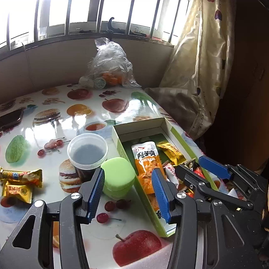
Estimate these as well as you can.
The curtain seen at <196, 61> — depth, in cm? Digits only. 53.8
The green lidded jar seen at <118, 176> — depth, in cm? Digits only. 17.2
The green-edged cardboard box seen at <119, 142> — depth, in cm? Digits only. 25.0
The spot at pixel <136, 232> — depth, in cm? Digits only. 16.7
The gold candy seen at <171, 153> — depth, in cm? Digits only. 27.0
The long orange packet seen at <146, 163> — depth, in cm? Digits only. 24.6
